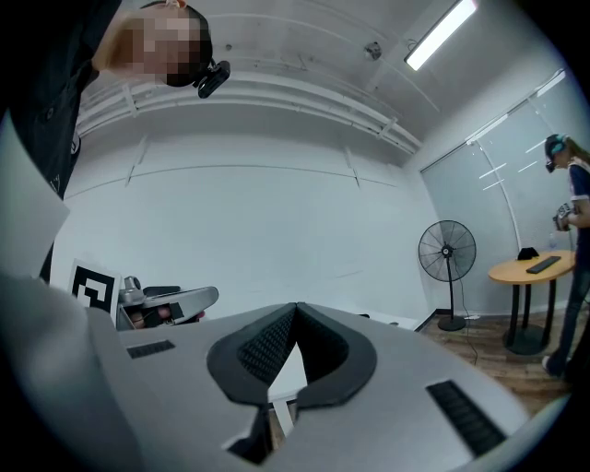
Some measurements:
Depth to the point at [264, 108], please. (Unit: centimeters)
152.7 cm
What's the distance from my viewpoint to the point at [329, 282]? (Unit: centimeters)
112.6 cm
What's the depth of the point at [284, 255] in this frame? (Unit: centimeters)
108.3 cm
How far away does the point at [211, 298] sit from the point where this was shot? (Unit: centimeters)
16.7 cm
